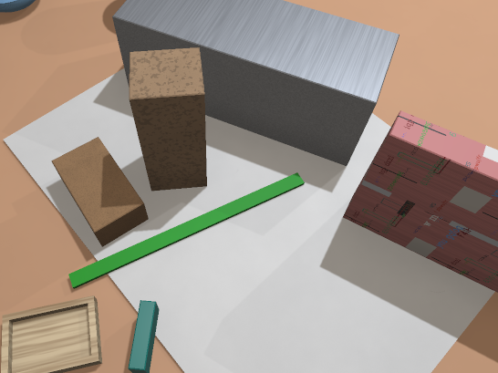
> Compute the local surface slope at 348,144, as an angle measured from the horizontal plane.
90 deg
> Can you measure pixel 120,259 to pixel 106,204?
5.0cm
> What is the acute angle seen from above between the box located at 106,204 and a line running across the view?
53 deg
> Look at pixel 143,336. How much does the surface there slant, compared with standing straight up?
89 deg
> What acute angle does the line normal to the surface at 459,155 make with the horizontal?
90 deg
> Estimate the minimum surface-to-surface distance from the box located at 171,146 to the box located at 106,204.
1.7cm
